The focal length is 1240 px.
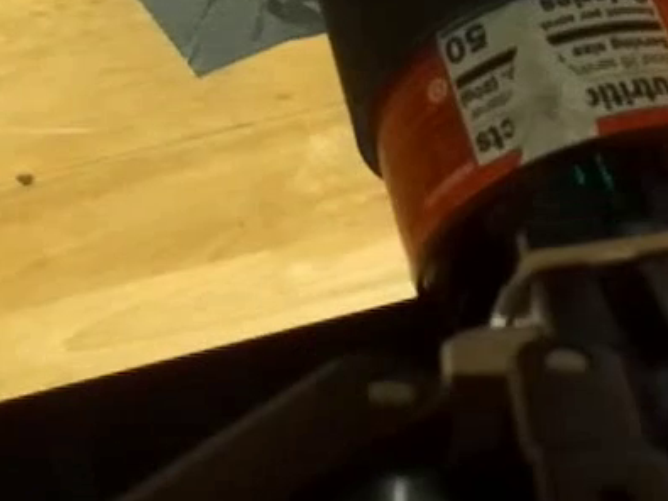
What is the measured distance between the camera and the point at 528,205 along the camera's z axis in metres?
0.200

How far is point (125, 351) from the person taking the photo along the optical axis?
47.5 cm

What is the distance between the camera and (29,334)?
1.458 feet

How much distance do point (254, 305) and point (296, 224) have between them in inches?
2.24

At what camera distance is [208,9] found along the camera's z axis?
1.006 feet

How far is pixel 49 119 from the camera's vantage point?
1.103 feet

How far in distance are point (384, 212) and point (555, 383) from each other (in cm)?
30.2

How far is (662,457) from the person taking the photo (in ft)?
0.343

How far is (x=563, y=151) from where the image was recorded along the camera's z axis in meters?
0.200

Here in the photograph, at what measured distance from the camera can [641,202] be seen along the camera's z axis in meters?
0.198

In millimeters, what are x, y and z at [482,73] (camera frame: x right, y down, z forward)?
(26, -30, 210)

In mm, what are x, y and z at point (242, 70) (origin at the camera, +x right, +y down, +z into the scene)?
(-25, -49, 337)

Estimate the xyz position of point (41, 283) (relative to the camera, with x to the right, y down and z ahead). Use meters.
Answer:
(-0.096, 0.010, 0.415)

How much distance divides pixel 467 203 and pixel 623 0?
0.152 feet

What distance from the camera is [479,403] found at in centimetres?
12.8
